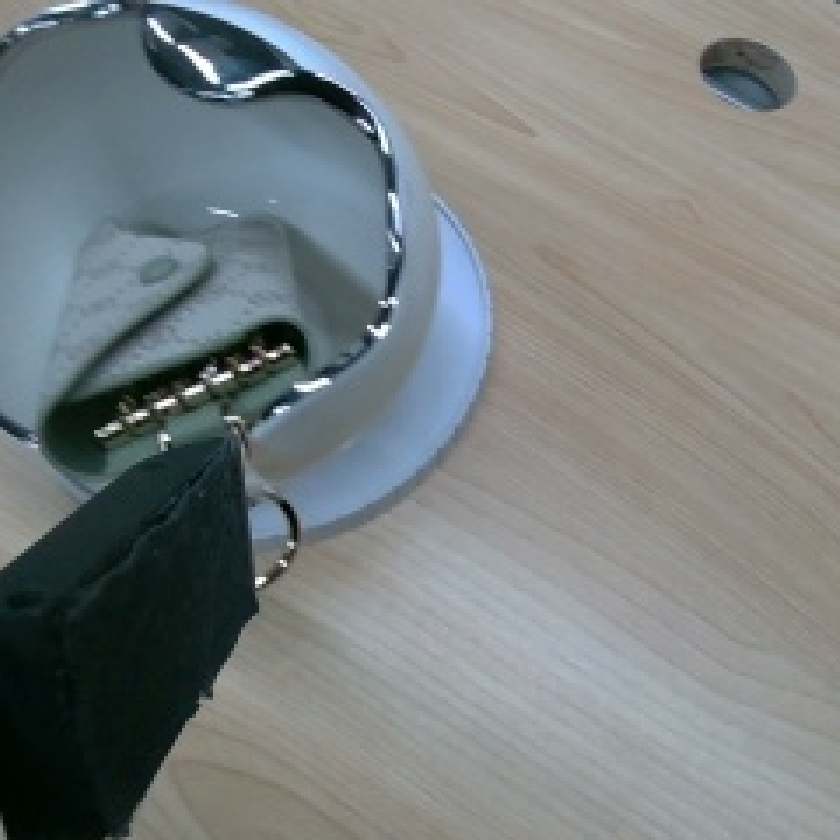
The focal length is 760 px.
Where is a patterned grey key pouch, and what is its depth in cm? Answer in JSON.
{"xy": [190, 323], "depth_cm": 17.8}
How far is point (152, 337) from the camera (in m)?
0.177
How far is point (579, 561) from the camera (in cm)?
26.0
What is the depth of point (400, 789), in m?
0.224
